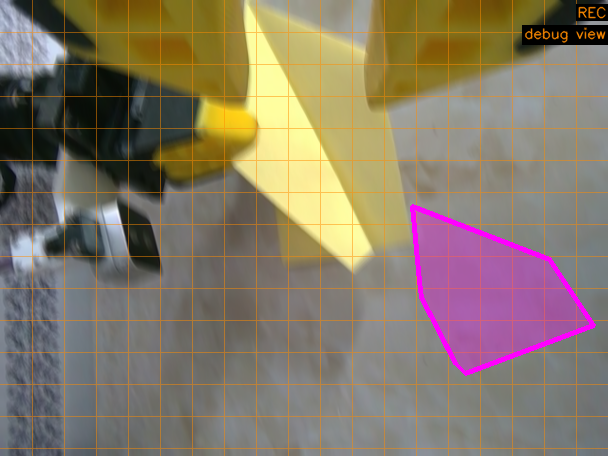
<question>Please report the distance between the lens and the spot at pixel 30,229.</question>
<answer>~61 centimetres</answer>
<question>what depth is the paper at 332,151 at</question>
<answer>~22 centimetres</answer>
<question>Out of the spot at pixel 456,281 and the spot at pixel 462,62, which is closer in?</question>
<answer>the spot at pixel 462,62</answer>
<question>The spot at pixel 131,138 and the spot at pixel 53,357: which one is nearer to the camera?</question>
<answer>the spot at pixel 131,138</answer>
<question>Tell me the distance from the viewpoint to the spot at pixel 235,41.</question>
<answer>~8 centimetres</answer>
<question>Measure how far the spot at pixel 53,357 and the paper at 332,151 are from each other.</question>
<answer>~67 centimetres</answer>
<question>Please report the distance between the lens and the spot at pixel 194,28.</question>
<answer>~6 centimetres</answer>
